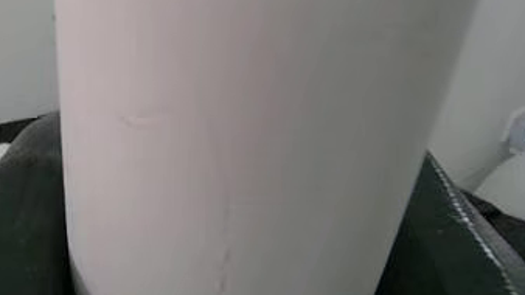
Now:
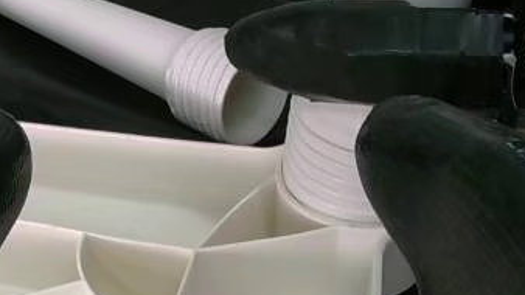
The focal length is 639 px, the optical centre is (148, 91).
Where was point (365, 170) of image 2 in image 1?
on the gripper
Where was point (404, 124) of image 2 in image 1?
on the gripper
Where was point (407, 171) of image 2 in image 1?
on the gripper
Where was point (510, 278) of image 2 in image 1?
on the gripper
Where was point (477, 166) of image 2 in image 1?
on the gripper
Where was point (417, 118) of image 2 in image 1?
on the gripper
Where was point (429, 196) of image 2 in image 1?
on the gripper
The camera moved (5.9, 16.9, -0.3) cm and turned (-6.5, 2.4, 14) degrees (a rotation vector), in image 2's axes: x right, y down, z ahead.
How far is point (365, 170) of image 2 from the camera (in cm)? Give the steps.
Same point in image 1: it moves with the camera, so can't triangulate
Depth ≈ 10.3 cm
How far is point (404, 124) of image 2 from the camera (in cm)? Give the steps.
Same point in image 1: it moves with the camera, so can't triangulate
Depth ≈ 9.1 cm
